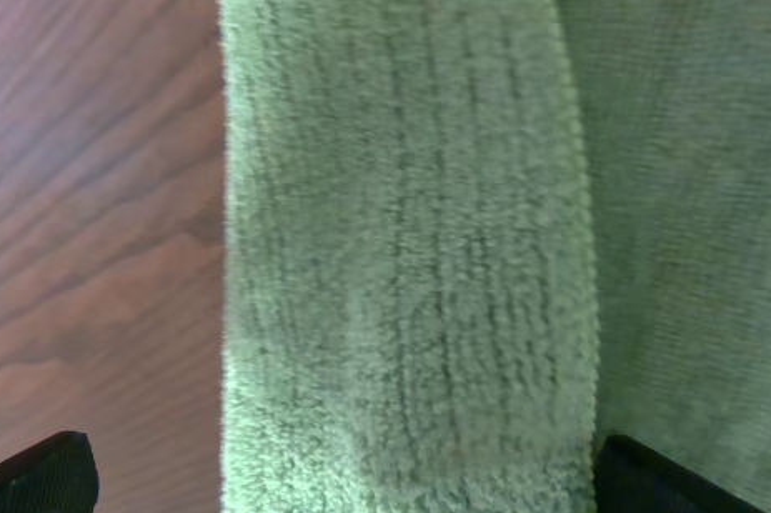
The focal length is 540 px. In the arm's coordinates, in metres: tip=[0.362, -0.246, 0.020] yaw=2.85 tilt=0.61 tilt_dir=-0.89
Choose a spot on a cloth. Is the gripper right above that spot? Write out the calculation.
Cloth: at (410, 347)
Going straight down, the gripper lands at: (369, 434)
Offset right in the picture ≈ 0.007 m
Offset up in the picture ≈ 0.018 m
Picture right, in the arm's axes = (cos(yaw), sin(yaw)) = (cos(2.85), sin(2.85)) = (-0.958, 0.287)
Picture up, in the arm's axes = (-sin(yaw), cos(yaw)) = (-0.287, -0.958)
Move = offset right × picture right + offset up × picture up = 0.007 × (-0.958, 0.287) + 0.018 × (-0.287, -0.958) = (-0.012, -0.015) m
Goal = tip + move = (0.362, -0.246) + (-0.012, -0.015) = (0.350, -0.261) m
Distance to move = √((-0.012)² + (-0.015)²) = 0.019 m
Lined up (within 0.02 m)? 0.019 < 0.02, so yes
